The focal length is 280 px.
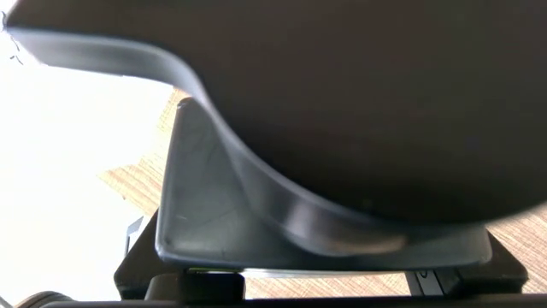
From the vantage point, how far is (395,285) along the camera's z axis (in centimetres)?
24.7

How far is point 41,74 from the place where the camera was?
0.774ft

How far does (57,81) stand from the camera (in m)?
0.24

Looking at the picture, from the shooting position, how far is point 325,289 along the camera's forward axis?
26.3cm

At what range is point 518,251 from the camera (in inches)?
8.92

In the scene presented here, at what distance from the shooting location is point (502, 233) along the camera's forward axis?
22.7cm

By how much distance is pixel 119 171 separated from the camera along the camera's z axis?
29.4cm

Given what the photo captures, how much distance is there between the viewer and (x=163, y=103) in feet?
0.88
